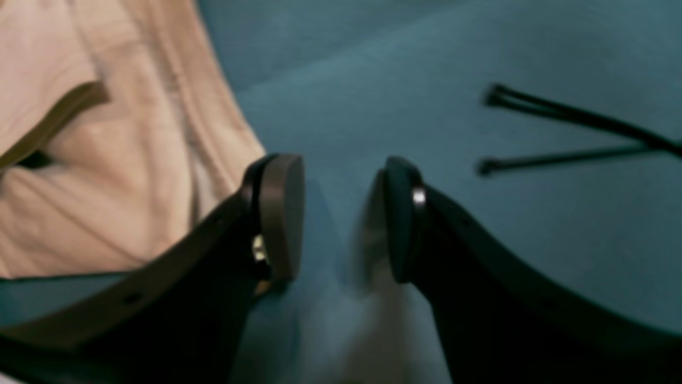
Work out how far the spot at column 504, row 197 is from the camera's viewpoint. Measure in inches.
4.4
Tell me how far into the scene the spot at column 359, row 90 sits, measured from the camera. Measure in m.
0.115
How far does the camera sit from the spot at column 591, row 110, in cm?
10.2
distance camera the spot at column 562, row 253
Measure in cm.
11.0
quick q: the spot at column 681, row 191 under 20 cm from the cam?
yep
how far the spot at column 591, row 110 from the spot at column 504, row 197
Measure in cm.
4.1
